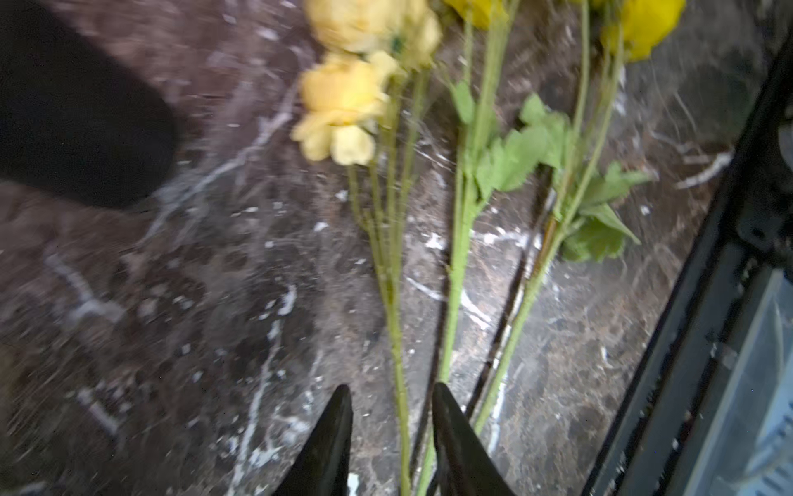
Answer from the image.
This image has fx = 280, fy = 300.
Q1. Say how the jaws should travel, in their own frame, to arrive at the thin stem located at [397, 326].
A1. 6 millimetres to the right / 58 millimetres down / 94 millimetres forward.

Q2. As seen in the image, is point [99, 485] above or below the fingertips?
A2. Below.

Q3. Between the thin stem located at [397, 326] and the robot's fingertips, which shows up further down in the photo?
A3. The robot's fingertips.

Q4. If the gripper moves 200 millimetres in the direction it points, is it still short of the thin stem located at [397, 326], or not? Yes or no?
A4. No.

